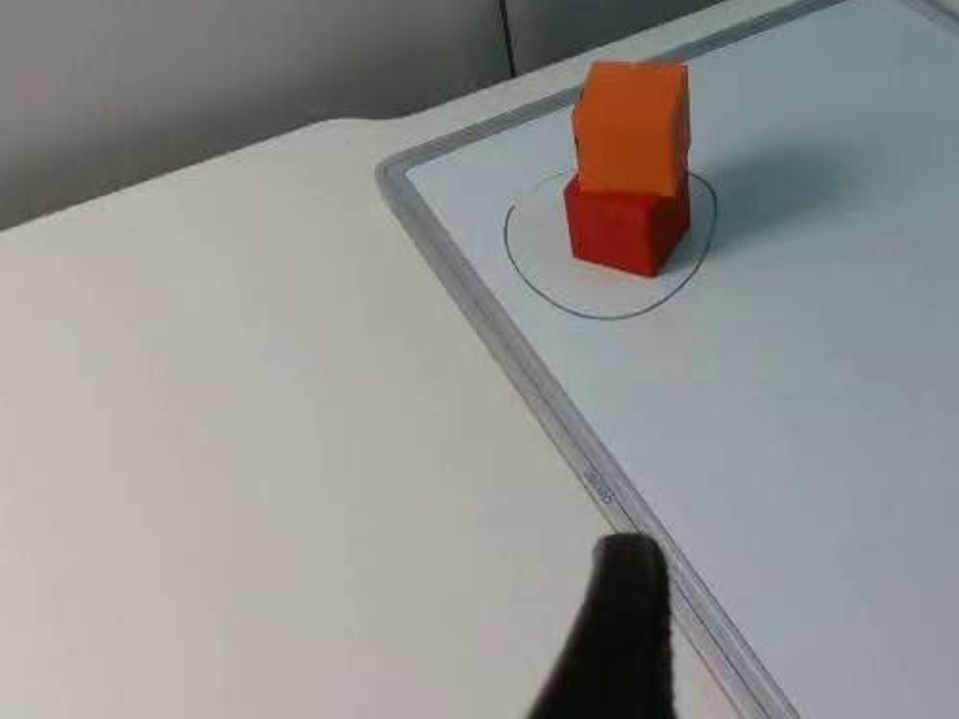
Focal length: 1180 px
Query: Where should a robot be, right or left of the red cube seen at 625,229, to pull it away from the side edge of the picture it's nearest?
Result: left
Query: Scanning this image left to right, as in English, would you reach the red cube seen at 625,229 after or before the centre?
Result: after
